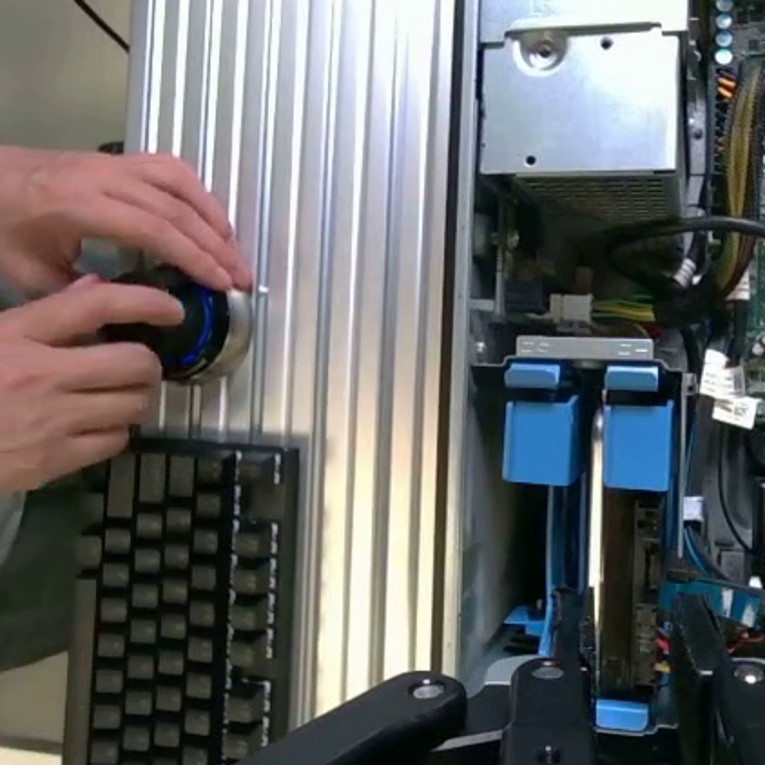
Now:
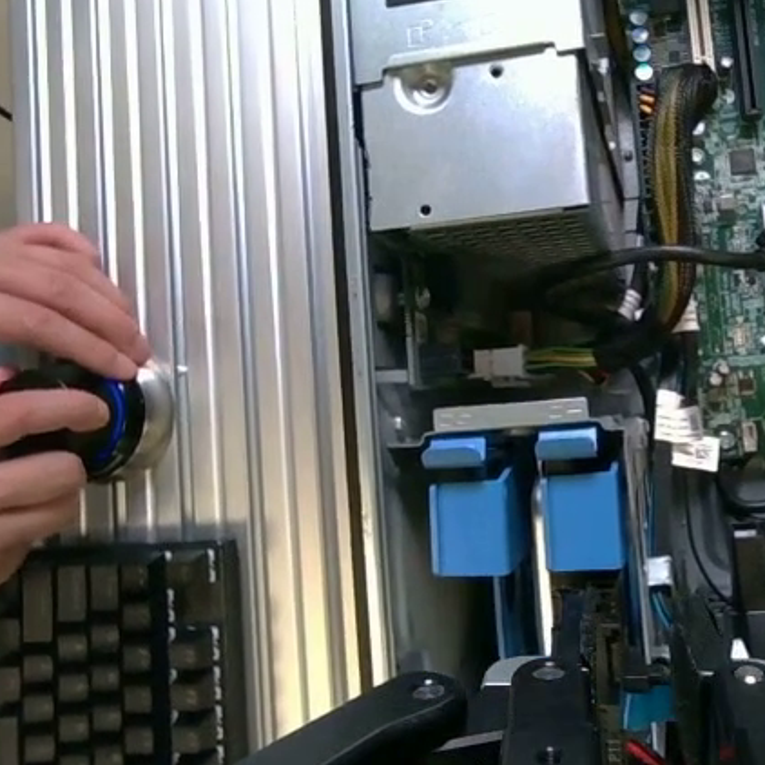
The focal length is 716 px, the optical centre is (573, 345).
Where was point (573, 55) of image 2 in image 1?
[676, 36]
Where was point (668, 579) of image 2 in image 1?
[699, 516]
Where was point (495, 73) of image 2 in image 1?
[605, 45]
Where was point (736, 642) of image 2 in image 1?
[754, 579]
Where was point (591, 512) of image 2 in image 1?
[646, 439]
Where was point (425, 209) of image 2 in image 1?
[530, 159]
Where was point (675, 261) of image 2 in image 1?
[738, 233]
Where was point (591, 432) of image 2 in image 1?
[654, 370]
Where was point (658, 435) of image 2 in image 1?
[703, 390]
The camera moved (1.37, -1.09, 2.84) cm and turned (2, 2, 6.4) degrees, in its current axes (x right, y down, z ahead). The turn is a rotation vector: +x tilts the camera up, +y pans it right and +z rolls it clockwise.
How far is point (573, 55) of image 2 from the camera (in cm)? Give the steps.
In image 1: (676, 36)
Lens distortion: small
With the camera's turn undone = (676, 36) rotated by (-2, -2, -6.4) degrees = (616, 58)
Disparity in x = 616 - 573 = 43 px
Pixels from centre = 616 - 573 = 43 px
Depth = (focal length × move right - pixels from centre × move ahead) / disparity = (716 × 1.37 - 43 × 2.84) / 43 = (980.92 - 122.12) / 43 = 858.8 / 43 = 20.0 cm
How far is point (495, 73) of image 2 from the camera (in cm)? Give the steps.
In image 1: (605, 45)
Lens distortion: small
With the camera's turn undone = (605, 45) rotated by (-2, -2, -6.4) degrees = (548, 74)
Disparity in x = 548 - 495 = 53 px
Pixels from centre = 548 - 573 = -25 px
Depth = (focal length × move right - pixels from centre × move ahead) / disparity = (716 × 1.37 - (-25) × 2.84) / 53 = (980.92 - (-71)) / 53 = 1051.92 / 53 = 19.8 cm
